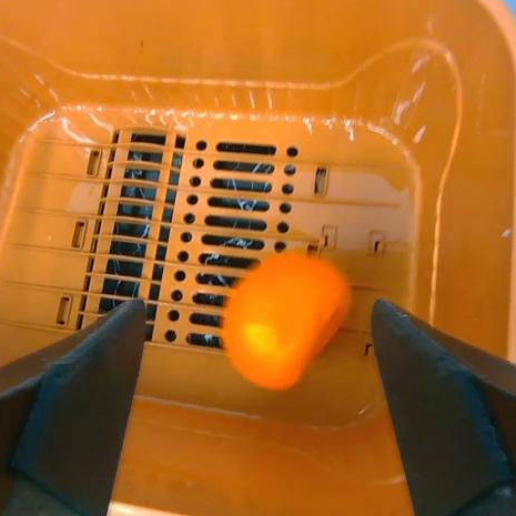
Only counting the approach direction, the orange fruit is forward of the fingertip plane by 6.6 cm.
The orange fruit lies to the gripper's right.
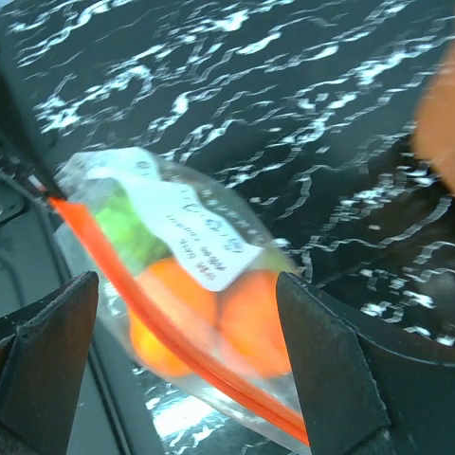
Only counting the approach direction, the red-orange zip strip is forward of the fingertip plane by 2.4 cm.
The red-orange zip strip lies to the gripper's left.
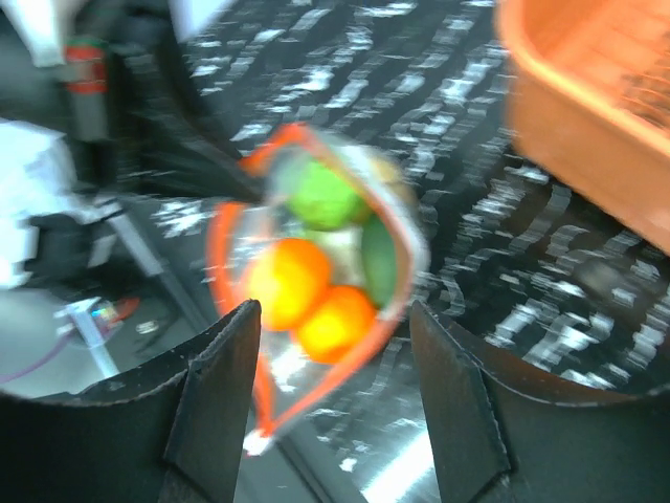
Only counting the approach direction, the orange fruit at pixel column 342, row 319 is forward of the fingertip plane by 8.9 cm.
